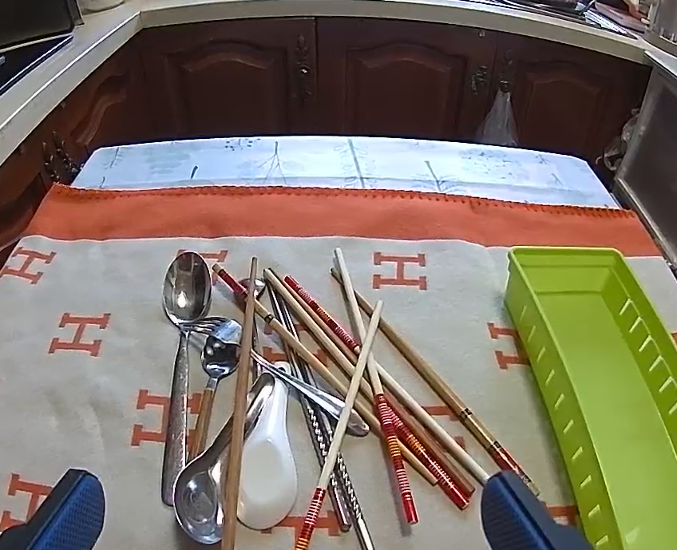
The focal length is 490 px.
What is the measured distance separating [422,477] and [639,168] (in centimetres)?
99.6

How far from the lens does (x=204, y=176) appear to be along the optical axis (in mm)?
528

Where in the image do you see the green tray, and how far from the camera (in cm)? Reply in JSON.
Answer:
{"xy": [619, 403], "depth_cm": 32.4}

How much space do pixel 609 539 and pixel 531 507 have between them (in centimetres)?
20.0

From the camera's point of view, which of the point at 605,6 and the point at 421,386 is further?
the point at 605,6

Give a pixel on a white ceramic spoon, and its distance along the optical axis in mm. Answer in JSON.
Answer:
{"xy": [267, 467], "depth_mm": 268}

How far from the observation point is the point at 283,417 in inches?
11.80

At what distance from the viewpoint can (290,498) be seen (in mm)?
262

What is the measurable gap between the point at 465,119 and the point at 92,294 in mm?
873

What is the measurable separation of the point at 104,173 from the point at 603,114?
3.382 ft

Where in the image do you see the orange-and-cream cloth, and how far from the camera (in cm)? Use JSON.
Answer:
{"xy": [52, 403], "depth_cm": 30.1}

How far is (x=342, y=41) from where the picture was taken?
89.7 centimetres

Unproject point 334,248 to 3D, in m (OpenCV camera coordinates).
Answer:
(-0.003, -0.023, 0.434)

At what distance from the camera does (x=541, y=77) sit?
938 millimetres

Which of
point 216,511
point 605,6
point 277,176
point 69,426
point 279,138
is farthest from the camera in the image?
point 605,6

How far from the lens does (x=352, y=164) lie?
55.4 centimetres

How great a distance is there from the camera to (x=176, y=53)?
2.915 feet

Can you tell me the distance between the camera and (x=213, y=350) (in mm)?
341

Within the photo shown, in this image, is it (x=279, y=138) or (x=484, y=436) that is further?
(x=279, y=138)

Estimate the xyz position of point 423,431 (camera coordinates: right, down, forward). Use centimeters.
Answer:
(5.6, 9.9, 30.2)
